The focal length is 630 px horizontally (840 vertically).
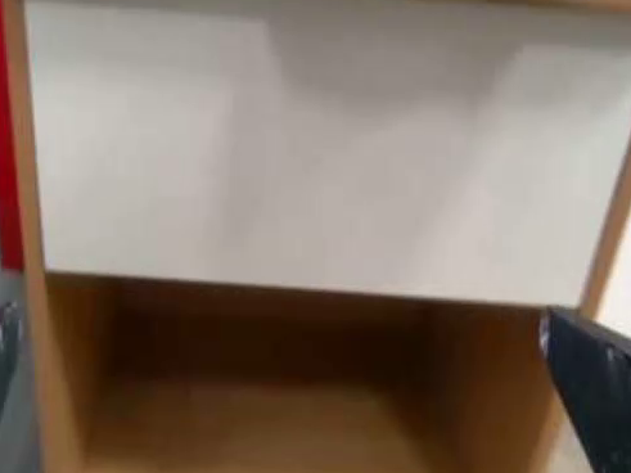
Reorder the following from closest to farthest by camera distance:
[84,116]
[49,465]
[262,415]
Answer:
[84,116]
[49,465]
[262,415]

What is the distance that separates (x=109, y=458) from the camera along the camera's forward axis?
0.578 m

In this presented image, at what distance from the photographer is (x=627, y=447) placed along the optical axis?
0.333ft

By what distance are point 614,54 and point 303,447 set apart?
38.2cm

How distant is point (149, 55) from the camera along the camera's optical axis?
14.03 inches

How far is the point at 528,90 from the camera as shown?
1.282ft

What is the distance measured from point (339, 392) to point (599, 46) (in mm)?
402

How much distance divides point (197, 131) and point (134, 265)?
3.25 inches

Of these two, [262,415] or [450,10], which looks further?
[262,415]

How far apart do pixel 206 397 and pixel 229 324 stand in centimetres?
11.3

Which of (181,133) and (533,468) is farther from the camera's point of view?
(533,468)

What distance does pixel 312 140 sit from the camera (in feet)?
1.271

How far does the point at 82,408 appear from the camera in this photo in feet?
1.792

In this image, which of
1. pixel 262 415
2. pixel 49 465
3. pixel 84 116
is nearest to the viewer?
pixel 84 116

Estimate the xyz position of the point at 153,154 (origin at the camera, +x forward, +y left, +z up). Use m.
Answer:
(0.378, 0.099, 0.037)

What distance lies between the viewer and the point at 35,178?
37.4cm

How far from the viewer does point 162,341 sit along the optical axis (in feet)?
2.375

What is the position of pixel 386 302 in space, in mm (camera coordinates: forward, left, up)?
(811, -85, -63)

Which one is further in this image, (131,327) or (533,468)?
(131,327)

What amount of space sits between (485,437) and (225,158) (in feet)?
1.131

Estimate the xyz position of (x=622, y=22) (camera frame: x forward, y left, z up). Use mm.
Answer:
(381, -165, 86)

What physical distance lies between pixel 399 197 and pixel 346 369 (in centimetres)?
35.6

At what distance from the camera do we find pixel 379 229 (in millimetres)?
415
